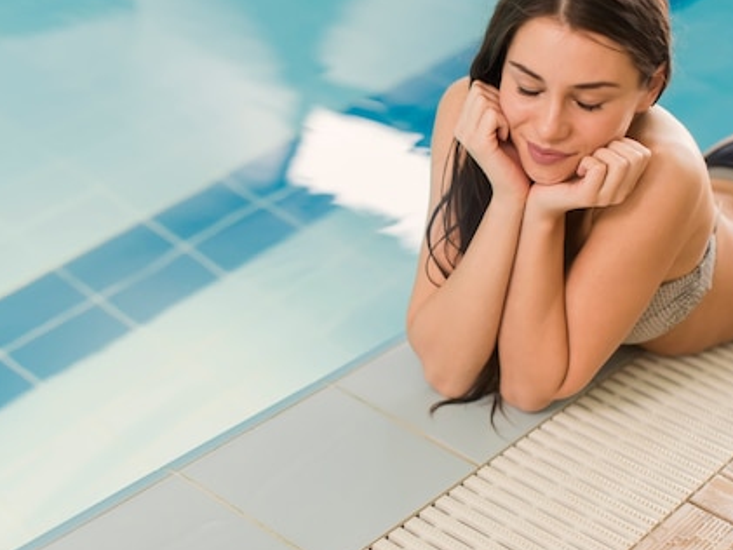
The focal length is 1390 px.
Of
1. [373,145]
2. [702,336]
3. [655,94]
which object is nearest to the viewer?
[655,94]

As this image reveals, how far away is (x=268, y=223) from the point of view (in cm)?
436

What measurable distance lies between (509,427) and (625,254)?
1.57ft

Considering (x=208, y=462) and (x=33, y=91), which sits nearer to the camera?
(x=208, y=462)

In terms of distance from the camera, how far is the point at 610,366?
3.25m

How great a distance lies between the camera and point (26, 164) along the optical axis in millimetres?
4610

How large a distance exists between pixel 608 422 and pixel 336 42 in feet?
9.20

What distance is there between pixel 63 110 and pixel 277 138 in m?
0.78

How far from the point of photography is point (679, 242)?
9.42 ft

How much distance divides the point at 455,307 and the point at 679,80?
2786mm

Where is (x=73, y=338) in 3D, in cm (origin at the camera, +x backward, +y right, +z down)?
(-384, -81, 18)

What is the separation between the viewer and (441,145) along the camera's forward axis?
9.91 feet

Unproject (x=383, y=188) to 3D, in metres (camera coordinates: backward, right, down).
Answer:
(-4.62, 0.06, -0.29)

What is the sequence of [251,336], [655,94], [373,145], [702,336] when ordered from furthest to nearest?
[373,145], [251,336], [702,336], [655,94]

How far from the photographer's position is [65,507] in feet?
11.0

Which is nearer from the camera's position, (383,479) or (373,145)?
(383,479)

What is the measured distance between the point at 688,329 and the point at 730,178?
509 mm

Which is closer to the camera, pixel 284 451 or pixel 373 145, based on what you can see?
pixel 284 451

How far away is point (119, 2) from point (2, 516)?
9.56 ft

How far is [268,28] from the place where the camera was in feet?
18.2

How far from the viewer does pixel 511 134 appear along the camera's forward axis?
2.76 metres

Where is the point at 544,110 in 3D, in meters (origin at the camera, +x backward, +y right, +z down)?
(-2.61, 0.33, -0.31)

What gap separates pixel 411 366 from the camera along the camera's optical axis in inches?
127
